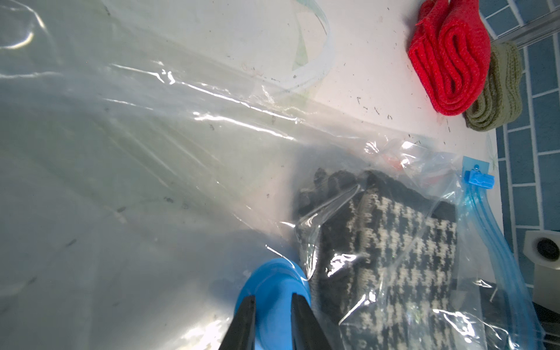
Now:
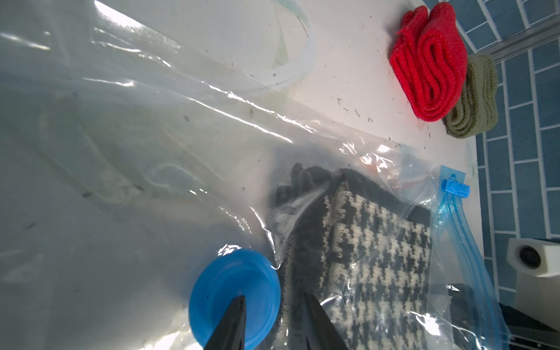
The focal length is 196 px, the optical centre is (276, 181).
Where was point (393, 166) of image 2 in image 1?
[416, 161]
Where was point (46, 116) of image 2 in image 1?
[79, 133]
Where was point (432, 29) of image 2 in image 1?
[455, 19]
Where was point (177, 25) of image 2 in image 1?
[199, 32]
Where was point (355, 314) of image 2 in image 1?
[384, 319]
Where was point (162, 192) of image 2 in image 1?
[191, 204]
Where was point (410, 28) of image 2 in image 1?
[430, 18]
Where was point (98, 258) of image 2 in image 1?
[133, 272]
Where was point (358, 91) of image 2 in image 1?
[377, 88]
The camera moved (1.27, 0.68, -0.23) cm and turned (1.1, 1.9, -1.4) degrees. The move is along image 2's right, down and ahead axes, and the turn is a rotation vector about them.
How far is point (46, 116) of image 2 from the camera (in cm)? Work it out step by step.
Same point in image 1: (79, 133)
Lens distortion: small
Without the rotation = (79, 133) rotated by (-1.1, -1.9, 1.4) degrees = (68, 130)
Parallax in x = 68 - 46 = 22 px
Pixels from centre = 68 - 276 = -208 px
Depth = (focal length × move right - pixels from centre × move ahead) / parallax = (196 × 1.27 - (-208) × (-0.23)) / 22 = (248.92 - 47.84) / 22 = 201.08 / 22 = 9.1 cm
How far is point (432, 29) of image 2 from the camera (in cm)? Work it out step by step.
Same point in image 1: (455, 19)
Lens distortion: small, but non-square pixels can throw off triangulation
Depth by eye ≈ 23.3 cm
